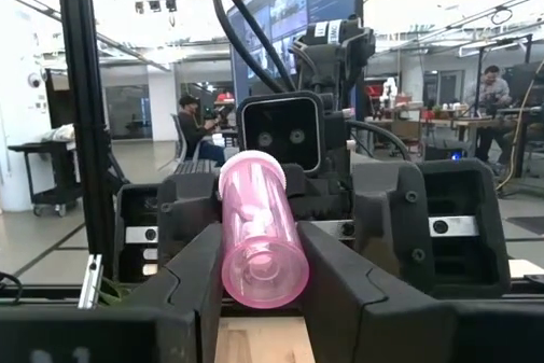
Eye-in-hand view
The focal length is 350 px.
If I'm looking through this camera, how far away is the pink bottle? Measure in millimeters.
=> 92 millimeters
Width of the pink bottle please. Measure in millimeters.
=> 21 millimeters
